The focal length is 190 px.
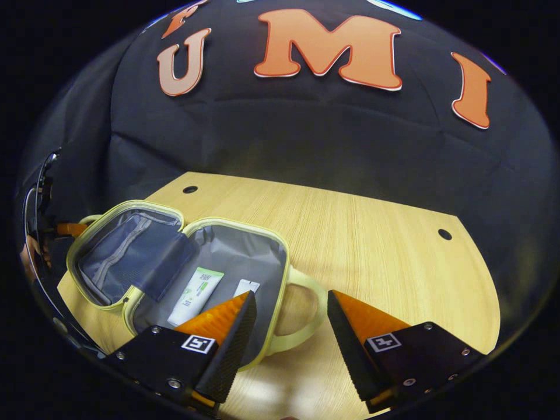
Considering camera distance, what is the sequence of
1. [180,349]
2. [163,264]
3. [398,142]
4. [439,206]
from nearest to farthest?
[180,349] → [163,264] → [398,142] → [439,206]

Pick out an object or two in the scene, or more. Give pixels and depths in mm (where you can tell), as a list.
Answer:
- light wooden tabletop [380, 245]: 392 mm
- grey zipped mesh pocket [132, 254]

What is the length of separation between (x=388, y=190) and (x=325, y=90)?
37.8 centimetres

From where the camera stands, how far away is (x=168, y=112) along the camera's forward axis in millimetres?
511

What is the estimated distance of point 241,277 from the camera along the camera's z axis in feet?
0.995

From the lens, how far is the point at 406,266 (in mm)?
331

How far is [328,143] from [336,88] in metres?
0.181

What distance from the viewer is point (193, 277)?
0.286 metres

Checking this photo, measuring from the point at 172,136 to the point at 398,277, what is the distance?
2.648 feet

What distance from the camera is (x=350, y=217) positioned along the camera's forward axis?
0.483m

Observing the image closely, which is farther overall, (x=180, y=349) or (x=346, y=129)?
(x=346, y=129)

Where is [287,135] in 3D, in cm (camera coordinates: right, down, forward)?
(2.0, -24.4, 51.3)

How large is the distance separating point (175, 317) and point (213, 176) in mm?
610

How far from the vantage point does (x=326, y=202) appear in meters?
0.548

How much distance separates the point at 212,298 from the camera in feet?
0.850

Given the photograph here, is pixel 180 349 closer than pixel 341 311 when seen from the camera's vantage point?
Yes

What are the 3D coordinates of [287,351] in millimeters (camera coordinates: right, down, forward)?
(10, 223, 200)

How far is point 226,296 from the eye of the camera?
0.267 meters
